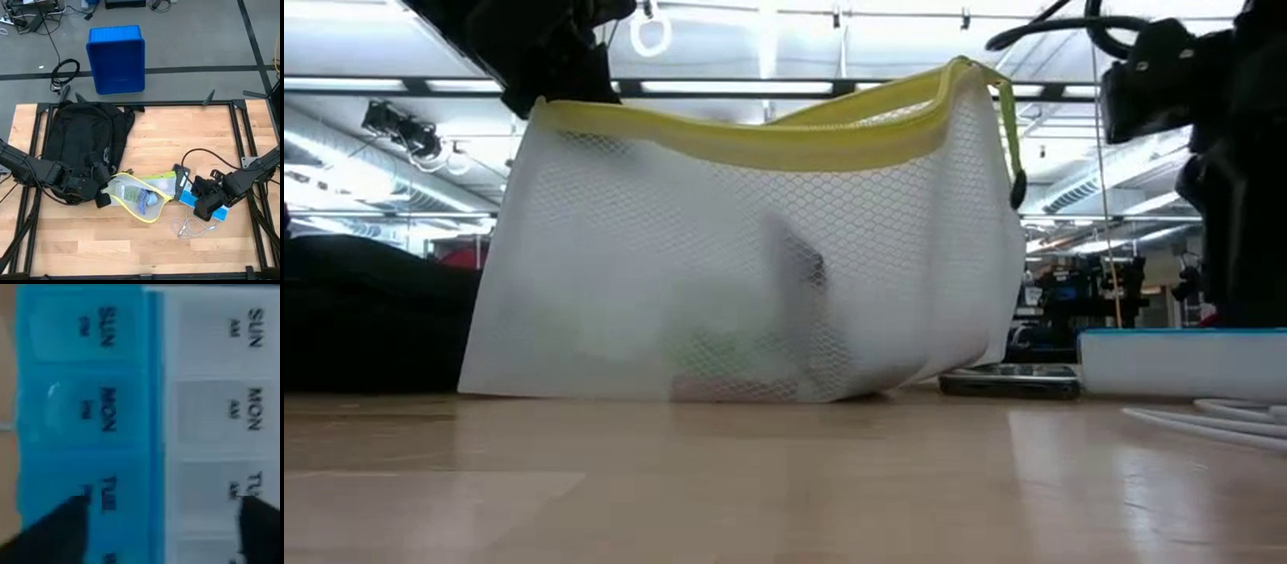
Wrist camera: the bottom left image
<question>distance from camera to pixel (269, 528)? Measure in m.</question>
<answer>0.086 m.</answer>
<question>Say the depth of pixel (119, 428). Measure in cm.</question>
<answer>11.5 cm.</answer>
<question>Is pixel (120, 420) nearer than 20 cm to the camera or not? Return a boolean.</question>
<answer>True</answer>
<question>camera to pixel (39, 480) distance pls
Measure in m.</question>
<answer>0.112 m.</answer>
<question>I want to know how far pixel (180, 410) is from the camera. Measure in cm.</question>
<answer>13.2 cm.</answer>
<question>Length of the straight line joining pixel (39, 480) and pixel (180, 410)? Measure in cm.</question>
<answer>5.2 cm.</answer>
